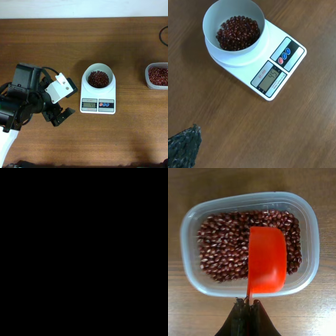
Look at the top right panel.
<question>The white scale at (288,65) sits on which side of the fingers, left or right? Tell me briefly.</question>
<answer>For the white scale at (288,65), it's right.</answer>
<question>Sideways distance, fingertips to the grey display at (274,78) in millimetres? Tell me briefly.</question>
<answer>Just about 2 mm to the right.</answer>
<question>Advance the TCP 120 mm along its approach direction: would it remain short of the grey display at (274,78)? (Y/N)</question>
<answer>Y</answer>
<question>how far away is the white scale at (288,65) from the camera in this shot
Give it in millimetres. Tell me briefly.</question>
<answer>350 mm, roughly.</answer>
